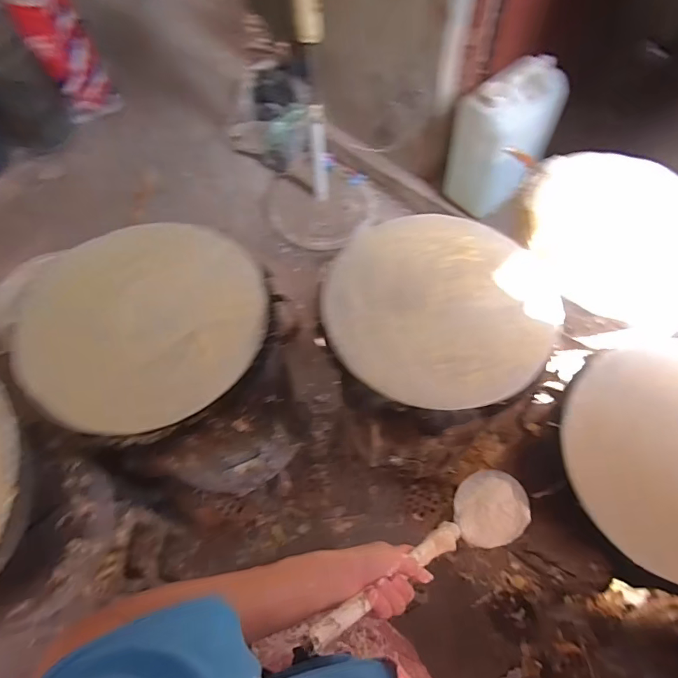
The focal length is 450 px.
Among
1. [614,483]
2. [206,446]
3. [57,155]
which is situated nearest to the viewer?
[614,483]

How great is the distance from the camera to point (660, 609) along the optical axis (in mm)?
819

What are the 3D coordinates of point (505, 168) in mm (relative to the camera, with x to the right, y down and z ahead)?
(576, -571, 1580)

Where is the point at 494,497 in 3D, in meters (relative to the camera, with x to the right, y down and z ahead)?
(0.206, 0.211, 0.553)

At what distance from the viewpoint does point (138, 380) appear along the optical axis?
0.698m

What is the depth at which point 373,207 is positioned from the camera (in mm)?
2018

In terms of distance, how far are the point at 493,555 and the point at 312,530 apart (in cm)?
56.0

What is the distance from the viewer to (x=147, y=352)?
2.360ft

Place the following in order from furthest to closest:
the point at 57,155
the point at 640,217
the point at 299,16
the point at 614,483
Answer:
the point at 57,155 → the point at 299,16 → the point at 640,217 → the point at 614,483

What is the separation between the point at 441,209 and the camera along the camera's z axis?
1.881m

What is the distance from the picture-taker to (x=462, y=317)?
2.305ft

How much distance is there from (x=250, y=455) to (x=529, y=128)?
1.428 metres

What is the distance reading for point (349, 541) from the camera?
1315 mm

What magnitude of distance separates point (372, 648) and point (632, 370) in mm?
552

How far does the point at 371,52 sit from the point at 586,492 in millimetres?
1612

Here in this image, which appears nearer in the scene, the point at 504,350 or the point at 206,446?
the point at 504,350

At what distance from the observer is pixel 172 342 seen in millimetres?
732

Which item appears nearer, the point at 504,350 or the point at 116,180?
the point at 504,350

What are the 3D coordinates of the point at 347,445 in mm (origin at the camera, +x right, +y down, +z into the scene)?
(27, 319, 1298)

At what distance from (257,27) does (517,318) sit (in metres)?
2.261

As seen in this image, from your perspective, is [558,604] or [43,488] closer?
[43,488]

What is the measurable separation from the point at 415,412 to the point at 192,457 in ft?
1.518

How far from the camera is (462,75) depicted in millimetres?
1665
